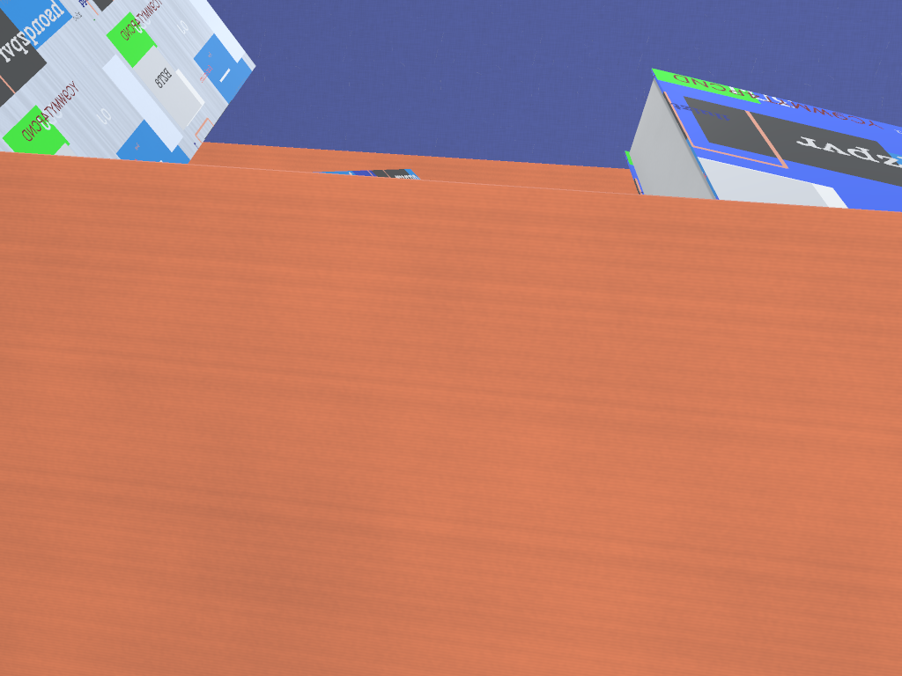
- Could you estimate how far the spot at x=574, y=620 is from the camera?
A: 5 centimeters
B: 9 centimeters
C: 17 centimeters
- C: 17 centimeters
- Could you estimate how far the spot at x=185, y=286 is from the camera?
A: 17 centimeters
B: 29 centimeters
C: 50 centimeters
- A: 17 centimeters
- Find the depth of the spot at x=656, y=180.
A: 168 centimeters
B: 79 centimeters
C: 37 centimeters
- C: 37 centimeters
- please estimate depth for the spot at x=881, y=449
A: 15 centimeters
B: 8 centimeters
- A: 15 centimeters
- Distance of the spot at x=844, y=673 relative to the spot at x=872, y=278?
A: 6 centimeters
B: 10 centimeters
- A: 6 centimeters
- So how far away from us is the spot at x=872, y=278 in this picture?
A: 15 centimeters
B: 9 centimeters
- A: 15 centimeters
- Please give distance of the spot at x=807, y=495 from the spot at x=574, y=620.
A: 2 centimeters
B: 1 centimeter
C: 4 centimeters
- C: 4 centimeters
